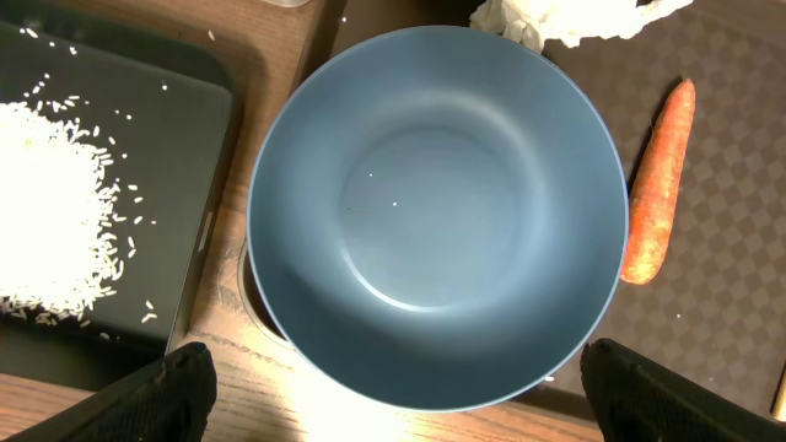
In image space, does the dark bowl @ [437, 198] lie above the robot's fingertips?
yes
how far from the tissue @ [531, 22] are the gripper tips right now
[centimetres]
22.1
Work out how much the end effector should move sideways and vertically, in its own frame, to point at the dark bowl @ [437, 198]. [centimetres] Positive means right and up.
(2.7, -2.5)
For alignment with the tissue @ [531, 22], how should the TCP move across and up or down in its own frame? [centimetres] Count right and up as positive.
(8.0, 7.5)
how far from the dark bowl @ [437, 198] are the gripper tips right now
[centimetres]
16.6
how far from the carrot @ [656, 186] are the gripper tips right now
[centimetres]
22.6
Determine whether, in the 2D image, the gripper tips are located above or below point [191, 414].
above
